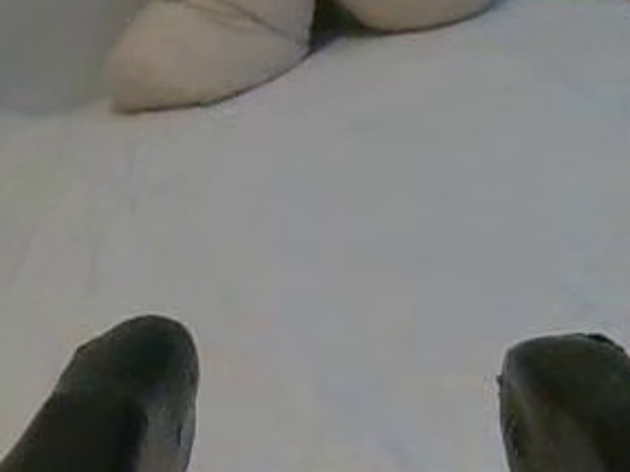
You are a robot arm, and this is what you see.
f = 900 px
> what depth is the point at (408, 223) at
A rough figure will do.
623 mm
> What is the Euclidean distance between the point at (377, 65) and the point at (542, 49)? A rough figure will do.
172 mm
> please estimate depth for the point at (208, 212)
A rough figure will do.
727 mm
